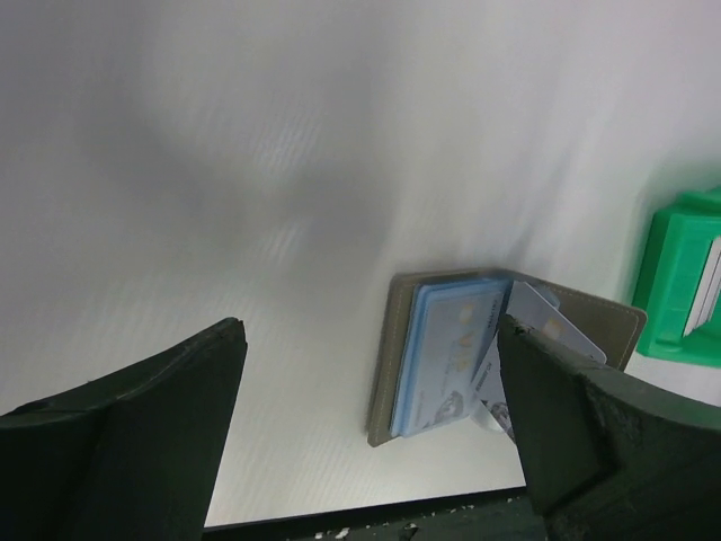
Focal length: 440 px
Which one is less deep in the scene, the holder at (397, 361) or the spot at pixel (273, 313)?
The spot at pixel (273, 313).
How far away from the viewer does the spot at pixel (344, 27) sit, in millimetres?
164 millimetres.
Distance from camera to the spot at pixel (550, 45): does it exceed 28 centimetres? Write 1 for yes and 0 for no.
0
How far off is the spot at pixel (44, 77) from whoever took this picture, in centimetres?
12.5 centimetres.
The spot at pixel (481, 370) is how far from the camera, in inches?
10.6 inches.
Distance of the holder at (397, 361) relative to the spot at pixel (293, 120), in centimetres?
13.7 centimetres.
